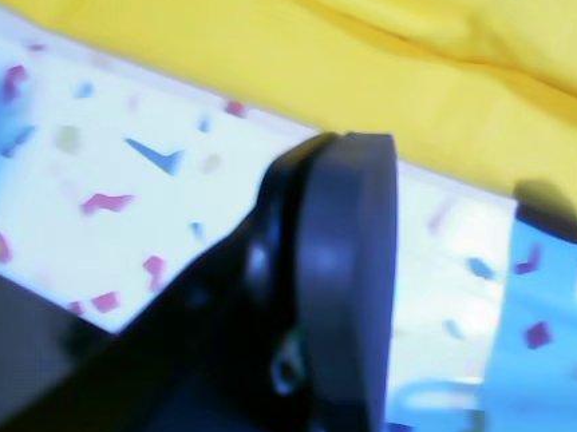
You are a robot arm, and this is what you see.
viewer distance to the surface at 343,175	9.2 centimetres
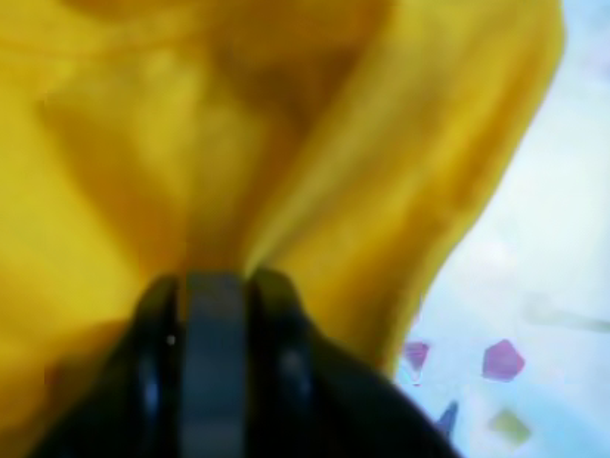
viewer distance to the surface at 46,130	12.7 centimetres
